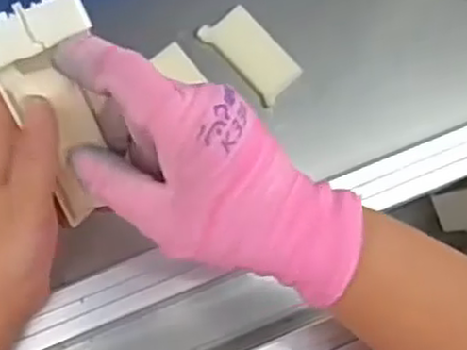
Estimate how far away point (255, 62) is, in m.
0.550
